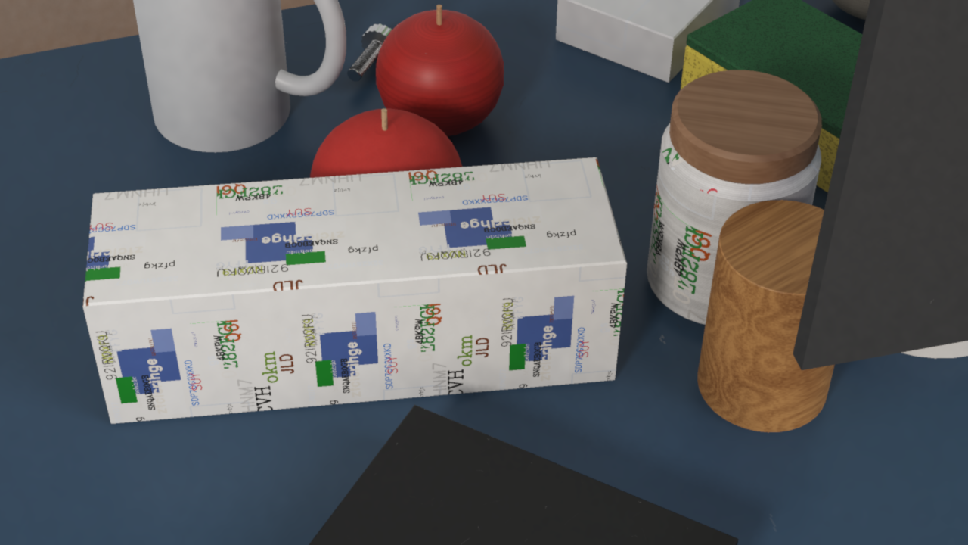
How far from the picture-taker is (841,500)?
60.1 cm

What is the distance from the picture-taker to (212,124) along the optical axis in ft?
2.436

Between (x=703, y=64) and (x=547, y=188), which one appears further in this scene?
(x=703, y=64)

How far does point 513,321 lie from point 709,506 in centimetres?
10.7

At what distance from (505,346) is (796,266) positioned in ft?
0.401

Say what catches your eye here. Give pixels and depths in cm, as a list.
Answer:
- box [352, 288]: 58.9 cm
- jar [724, 172]: 60.8 cm

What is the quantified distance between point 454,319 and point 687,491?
0.115 meters

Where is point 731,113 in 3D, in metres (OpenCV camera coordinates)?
(0.101, -0.065, 0.620)

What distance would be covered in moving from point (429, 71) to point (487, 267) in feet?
0.530

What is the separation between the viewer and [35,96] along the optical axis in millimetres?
786

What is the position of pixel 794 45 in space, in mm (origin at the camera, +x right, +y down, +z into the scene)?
(155, -113, 757)

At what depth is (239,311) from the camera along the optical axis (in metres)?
0.590

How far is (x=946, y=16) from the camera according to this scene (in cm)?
43.3

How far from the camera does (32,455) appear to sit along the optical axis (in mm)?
613

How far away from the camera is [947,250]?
1.650 ft

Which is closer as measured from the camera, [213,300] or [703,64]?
[213,300]

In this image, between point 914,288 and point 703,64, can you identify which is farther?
point 703,64

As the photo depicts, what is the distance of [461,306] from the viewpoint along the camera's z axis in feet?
1.981
